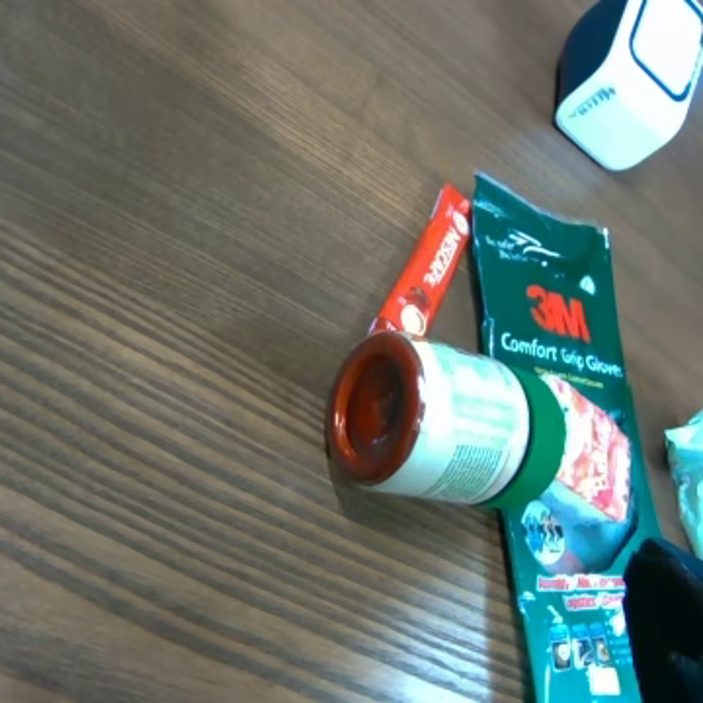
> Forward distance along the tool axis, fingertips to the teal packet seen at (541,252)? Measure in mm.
314
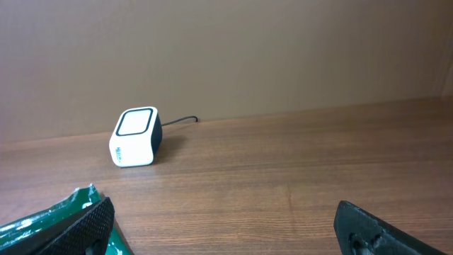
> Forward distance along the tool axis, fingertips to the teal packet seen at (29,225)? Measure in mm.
170
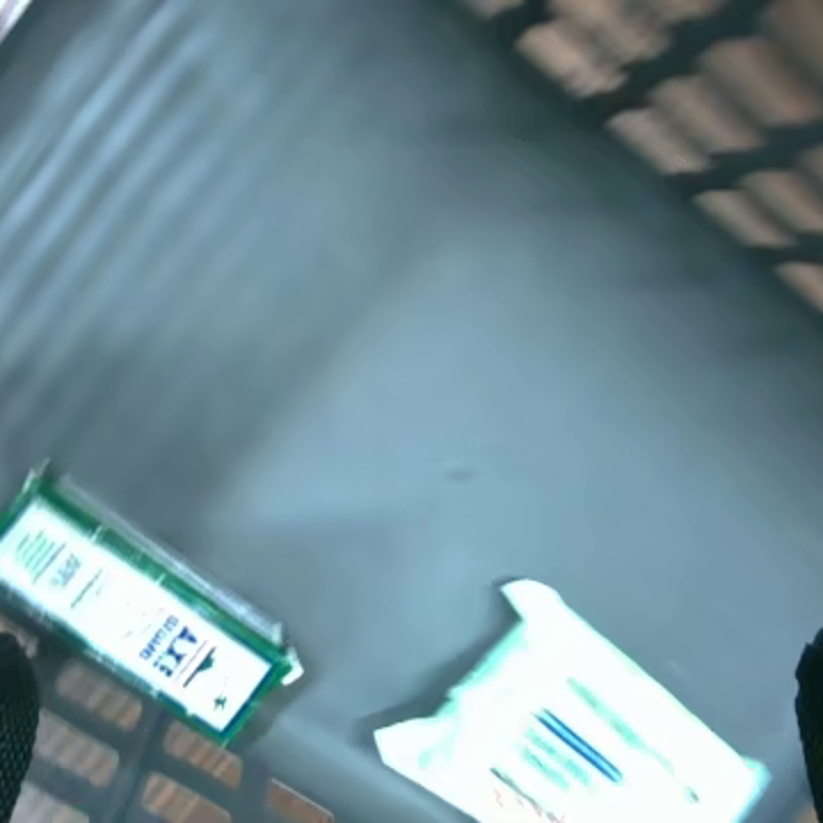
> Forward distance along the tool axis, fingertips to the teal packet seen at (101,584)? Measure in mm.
96
